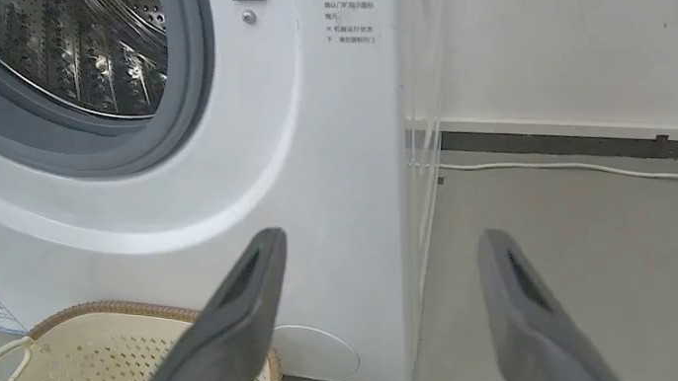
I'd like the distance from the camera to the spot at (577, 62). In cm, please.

Roughly 79.2 cm from the viewpoint.

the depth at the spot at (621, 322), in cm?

61.8 cm, roughly.

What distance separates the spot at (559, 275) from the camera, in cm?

Somewhere near 68.9 cm.

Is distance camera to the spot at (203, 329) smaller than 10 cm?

Yes

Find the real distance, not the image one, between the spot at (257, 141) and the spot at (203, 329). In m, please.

Approximately 0.308 m.

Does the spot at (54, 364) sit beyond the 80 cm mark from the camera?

No

